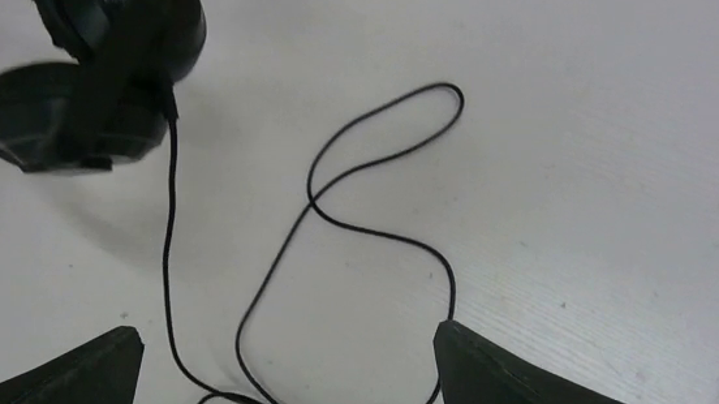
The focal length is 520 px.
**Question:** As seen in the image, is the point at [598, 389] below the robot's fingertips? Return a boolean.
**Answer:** True.

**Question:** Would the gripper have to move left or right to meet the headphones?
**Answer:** Left.

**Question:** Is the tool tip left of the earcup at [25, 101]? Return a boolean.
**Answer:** False

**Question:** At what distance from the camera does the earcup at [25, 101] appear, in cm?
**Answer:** 22.4 centimeters.

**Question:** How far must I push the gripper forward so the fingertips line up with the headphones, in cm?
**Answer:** 13.8 centimeters.

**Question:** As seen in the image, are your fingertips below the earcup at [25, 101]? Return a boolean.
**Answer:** True.

